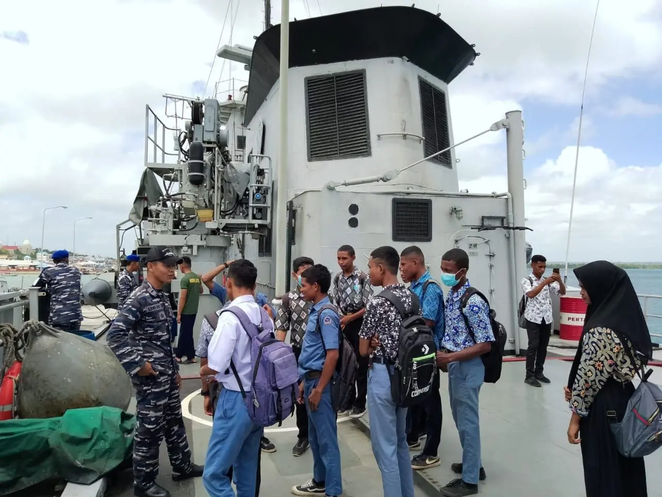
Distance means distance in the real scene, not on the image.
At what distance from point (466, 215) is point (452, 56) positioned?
3.61 meters

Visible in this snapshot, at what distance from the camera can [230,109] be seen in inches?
628

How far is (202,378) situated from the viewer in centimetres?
294

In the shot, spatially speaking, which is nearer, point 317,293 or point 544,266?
point 317,293

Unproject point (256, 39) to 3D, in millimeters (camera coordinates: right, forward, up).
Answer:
(-1470, 8844, 4132)

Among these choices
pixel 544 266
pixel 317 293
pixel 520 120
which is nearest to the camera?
pixel 317 293

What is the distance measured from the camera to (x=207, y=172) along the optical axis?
9211 mm

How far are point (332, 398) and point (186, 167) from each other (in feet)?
25.7

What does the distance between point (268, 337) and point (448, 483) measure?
69.3 inches

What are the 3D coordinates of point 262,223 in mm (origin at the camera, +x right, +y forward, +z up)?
(-1290, 8406, 472)

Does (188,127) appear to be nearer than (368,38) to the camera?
No

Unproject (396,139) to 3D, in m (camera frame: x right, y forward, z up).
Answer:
(1.17, 7.90, 1.93)

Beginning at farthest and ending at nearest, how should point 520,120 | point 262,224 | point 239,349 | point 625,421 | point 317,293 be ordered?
point 262,224
point 520,120
point 317,293
point 239,349
point 625,421

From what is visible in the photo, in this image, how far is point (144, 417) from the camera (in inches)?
128

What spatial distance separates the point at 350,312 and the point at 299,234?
9.38 feet

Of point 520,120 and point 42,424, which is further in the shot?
point 520,120

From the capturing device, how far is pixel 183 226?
31.1 ft

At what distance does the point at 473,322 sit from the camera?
10.2ft

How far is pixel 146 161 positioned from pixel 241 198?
3214 millimetres

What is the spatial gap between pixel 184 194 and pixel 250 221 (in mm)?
2098

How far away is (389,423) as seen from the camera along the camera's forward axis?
274 cm

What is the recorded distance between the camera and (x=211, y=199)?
9.45m

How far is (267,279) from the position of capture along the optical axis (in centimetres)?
869
